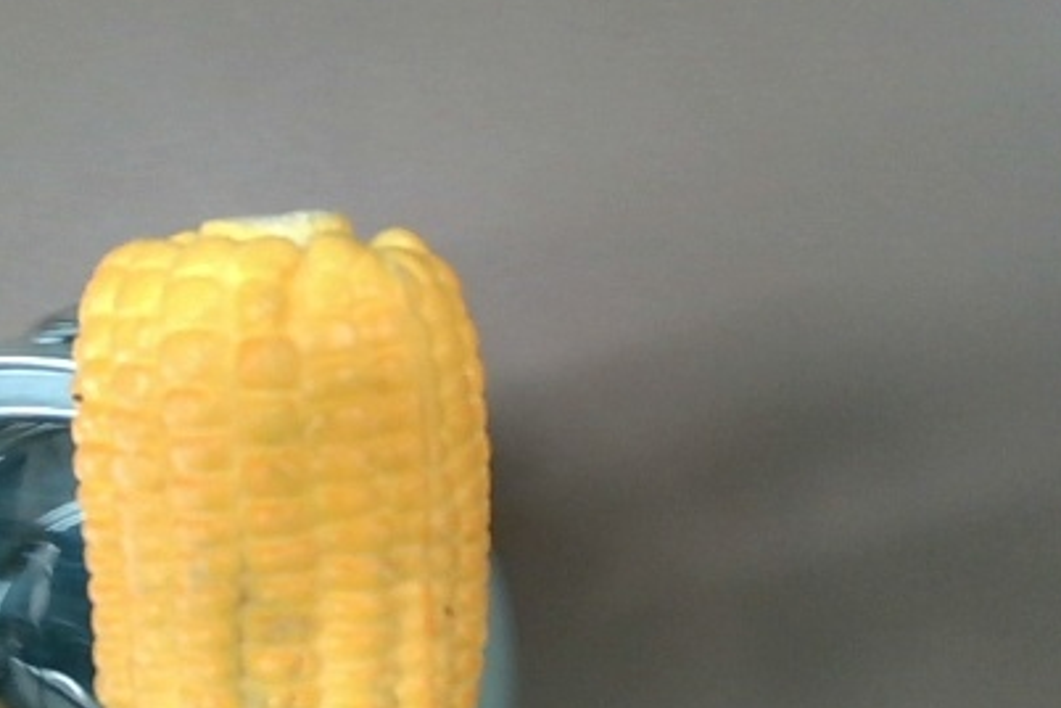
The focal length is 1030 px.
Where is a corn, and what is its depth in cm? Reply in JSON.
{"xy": [281, 439], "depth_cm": 10.8}
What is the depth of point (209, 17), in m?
0.368
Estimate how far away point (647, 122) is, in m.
0.353
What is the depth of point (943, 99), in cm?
34.0
